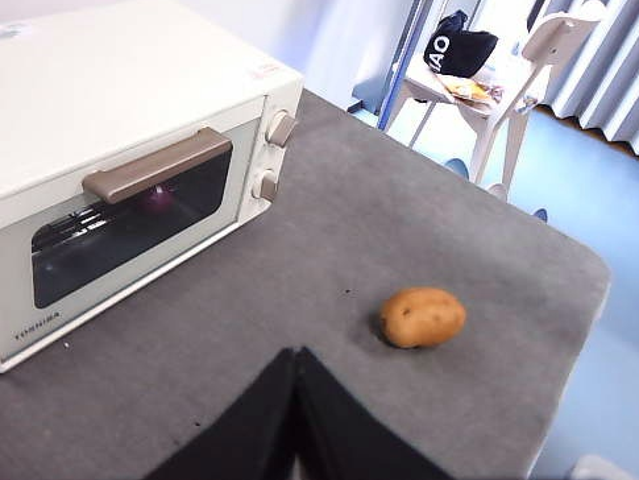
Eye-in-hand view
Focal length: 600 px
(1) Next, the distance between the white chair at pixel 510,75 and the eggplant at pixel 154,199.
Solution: Roughly 168.4 centimetres.
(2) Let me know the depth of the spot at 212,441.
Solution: Roughly 8.8 centimetres.
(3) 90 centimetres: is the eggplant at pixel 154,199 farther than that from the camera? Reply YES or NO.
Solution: NO.
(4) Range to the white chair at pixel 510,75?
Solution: Roughly 195.1 centimetres.
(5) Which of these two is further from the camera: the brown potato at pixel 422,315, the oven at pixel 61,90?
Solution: The brown potato.
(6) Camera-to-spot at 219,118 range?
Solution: Roughly 52.7 centimetres.
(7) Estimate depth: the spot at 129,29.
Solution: Roughly 58.7 centimetres.
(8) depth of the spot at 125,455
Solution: Roughly 47.5 centimetres.
